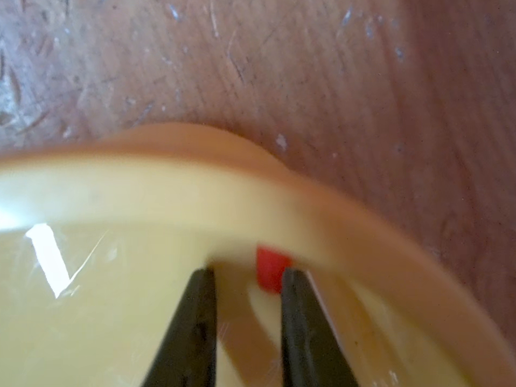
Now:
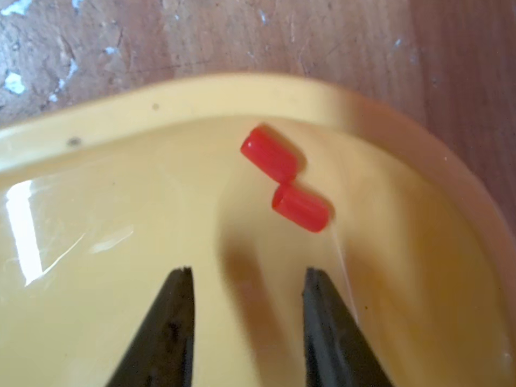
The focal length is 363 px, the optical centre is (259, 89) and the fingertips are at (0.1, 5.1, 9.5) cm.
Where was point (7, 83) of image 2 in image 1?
out of view
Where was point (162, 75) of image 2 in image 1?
[62, 104]
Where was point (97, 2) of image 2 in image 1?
out of view
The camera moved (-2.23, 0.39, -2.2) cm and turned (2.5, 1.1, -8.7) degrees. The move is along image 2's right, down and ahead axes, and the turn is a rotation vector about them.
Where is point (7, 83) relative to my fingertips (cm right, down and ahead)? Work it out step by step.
Match in image 1: out of view, so can't triangulate
Depth by eye ≈ 11.0 cm
Right of the camera = (x − centre x) × depth ÷ focal length = (7 − 259) × 11.0 ÷ 363 = -7.6 cm
Down from the camera = (y − centre y) × depth ÷ focal length = (83 − 89) × 11.0 ÷ 363 = -0.2 cm
Offset = (right, down, depth) − fingertips = (-7.6, -0.2, 11.0) − (0.1, 5.1, 9.5) = (-7.7, -5.3, 1.5) cm
Would the fingertips close on that exact spot? no
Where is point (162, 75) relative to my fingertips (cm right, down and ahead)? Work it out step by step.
Match in image 1: (62, 104)
Lens distortion: small
Corrected for the turn = (62, 104) rotated by (-2.5, -1.1, 8.7) degrees = (52, 89)
Parallax in x = 52 − 162 = -110 px
Pixels from centre = 52 − 259 = -207 px
Depth = (focal length × move right − pixels from centre × move ahead) ÷ parallax = (363 × (-2.23) − (-207) × (-2.2)) ÷ (-110) = (-809.49 − 455.4) ÷ (-110) = -1264.89 ÷ (-110) = 11.5 cm
Right of the camera = (x − centre x) × depth ÷ focal length = (162 − 259) × 11.5 ÷ 363 = -3.1 cm
Down from the camera = (y − centre y) × depth ÷ focal length = (75 − 89) × 11.5 ÷ 363 = -0.4 cm
Offset = (right, down, depth) − fingertips = (-3.1, -0.4, 11.5) − (0.1, 5.1, 9.5) = (-3.2, -5.5, 2.0) cm
Would the fingertips close on that exact spot? no
